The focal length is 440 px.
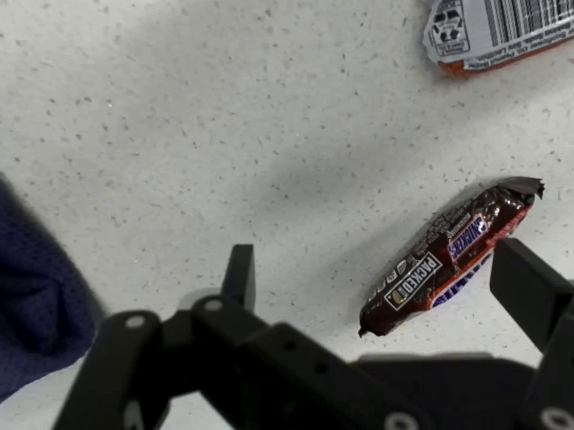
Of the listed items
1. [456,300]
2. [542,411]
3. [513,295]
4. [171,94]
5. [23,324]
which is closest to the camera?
[542,411]

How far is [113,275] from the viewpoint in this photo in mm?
255

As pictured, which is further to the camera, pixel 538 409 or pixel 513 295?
pixel 513 295

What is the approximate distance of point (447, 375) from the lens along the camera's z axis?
9.2cm

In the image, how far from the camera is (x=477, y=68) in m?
0.187

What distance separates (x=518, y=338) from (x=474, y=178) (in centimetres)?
13.6

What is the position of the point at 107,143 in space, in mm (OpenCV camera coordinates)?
(-85, -34, 212)

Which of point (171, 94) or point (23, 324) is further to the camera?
point (23, 324)

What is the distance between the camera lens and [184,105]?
0.666ft

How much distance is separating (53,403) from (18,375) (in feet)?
0.395

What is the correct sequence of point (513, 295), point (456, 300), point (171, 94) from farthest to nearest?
point (456, 300)
point (171, 94)
point (513, 295)

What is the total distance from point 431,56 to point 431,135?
0.039 meters

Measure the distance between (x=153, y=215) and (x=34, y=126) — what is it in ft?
0.223

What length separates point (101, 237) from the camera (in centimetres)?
24.1

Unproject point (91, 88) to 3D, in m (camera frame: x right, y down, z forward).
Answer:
(-0.087, -0.056, 0.197)

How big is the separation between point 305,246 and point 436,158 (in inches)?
3.31

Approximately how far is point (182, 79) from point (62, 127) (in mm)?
62

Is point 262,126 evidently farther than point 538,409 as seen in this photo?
Yes

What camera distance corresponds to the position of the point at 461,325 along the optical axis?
11.40 inches

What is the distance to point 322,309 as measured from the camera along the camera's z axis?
0.278 metres

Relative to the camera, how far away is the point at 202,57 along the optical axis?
0.192m

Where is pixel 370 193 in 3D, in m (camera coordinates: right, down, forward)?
(0.043, -0.011, 0.232)

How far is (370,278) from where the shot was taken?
0.868ft
